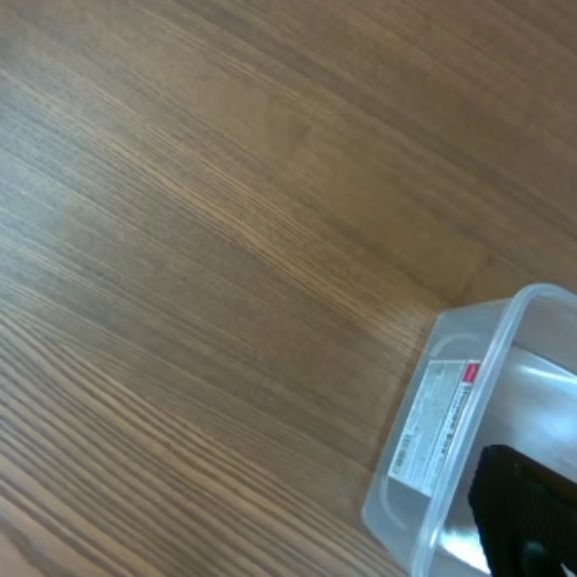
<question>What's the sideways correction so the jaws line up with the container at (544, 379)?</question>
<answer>Best guess: 9.3 inches right.</answer>
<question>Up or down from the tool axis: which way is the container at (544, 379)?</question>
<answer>You'd move down.</answer>
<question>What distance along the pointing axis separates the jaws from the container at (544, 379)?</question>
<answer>The container at (544, 379) is 9.8 inches ahead.</answer>
